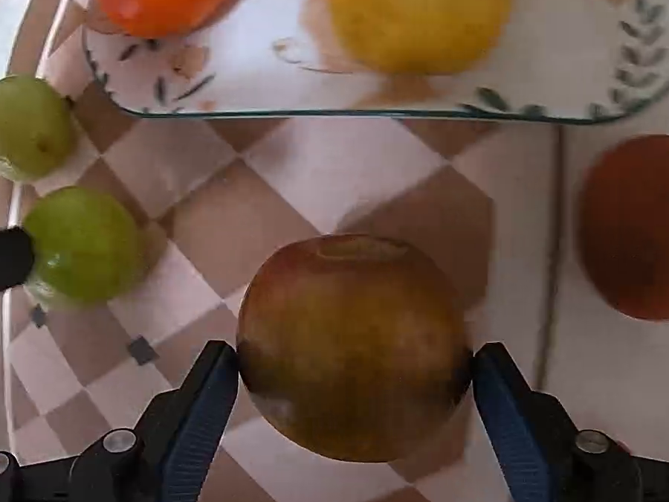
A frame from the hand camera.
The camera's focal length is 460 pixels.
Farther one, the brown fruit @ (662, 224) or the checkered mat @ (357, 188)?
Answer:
checkered mat
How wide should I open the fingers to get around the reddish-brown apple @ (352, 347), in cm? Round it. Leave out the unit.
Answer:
6
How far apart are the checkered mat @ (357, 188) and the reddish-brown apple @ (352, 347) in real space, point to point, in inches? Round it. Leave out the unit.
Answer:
3
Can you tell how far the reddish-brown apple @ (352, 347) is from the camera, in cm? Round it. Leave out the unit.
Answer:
9
